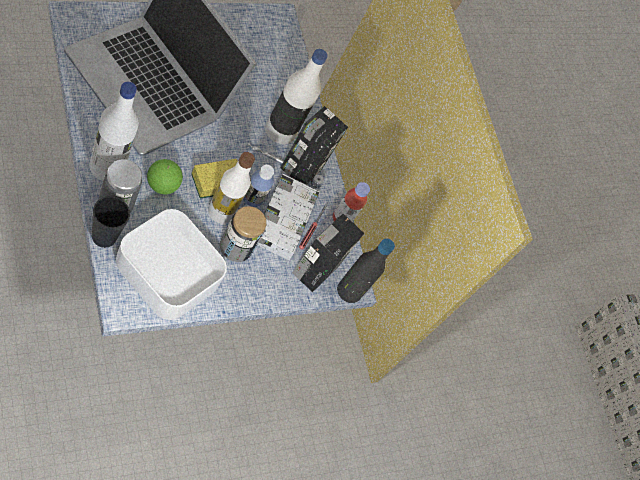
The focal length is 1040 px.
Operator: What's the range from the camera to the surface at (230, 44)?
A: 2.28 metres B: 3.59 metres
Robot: A
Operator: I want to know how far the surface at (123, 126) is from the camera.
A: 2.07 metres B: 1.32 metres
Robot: A
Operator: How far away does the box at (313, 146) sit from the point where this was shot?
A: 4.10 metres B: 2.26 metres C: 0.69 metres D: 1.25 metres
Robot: B
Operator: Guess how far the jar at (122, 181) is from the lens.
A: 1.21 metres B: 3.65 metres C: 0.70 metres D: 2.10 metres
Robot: D
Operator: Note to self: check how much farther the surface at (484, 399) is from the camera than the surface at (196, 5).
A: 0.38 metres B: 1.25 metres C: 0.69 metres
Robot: C
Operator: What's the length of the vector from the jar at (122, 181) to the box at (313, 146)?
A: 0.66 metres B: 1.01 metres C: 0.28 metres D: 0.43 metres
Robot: D
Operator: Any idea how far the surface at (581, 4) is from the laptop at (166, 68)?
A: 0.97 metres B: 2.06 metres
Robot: B
